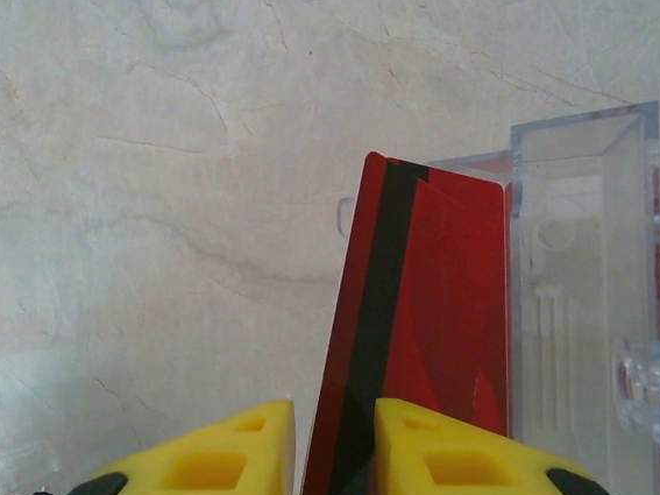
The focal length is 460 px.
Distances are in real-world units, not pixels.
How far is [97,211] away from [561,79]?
0.283m

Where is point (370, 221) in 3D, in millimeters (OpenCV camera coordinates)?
(9, -5, 98)

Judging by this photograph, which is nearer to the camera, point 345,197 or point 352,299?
point 352,299

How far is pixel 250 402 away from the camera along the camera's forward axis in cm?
23.8

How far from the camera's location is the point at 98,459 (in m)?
0.301

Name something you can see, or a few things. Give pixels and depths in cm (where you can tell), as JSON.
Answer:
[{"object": "clear plastic case", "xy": [588, 262]}, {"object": "red credit card", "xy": [437, 297], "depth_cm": 10.9}]

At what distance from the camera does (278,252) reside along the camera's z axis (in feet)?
0.760

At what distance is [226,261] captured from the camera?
0.817 feet

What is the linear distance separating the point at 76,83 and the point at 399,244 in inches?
12.55

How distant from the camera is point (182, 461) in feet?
0.225

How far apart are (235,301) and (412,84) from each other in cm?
14.0

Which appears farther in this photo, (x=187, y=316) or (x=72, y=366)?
(x=72, y=366)

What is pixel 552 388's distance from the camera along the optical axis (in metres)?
0.168

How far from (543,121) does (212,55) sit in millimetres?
181

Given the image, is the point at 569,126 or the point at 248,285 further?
the point at 248,285

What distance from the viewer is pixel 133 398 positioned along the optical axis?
28.4 cm

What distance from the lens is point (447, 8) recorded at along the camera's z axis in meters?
0.192

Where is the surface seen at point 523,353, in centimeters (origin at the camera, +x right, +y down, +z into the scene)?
(7.4, 4.0, 17.4)
